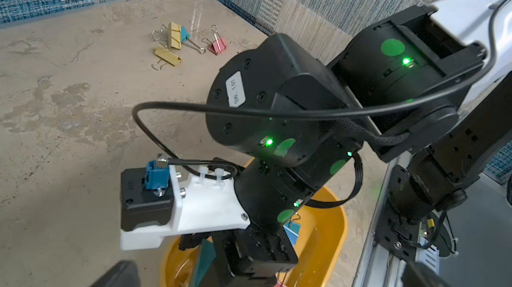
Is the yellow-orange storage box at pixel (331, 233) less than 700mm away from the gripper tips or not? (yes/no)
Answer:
yes
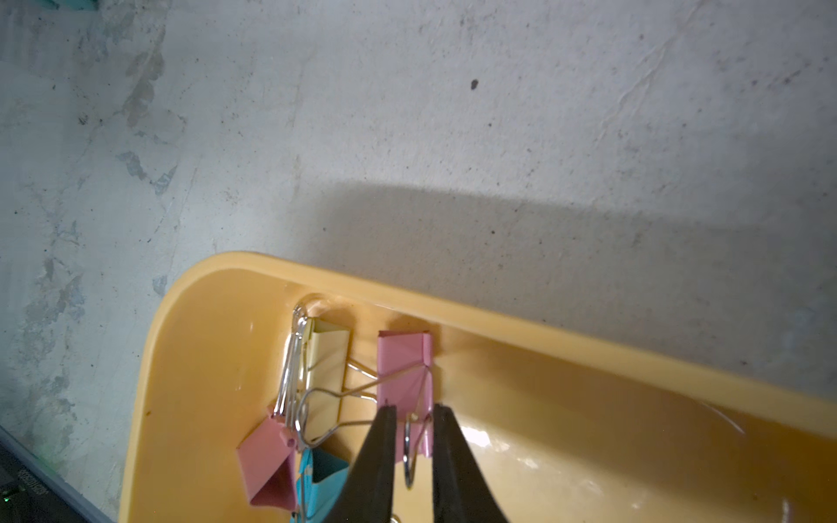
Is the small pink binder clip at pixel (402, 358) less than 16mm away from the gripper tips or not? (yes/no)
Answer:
no
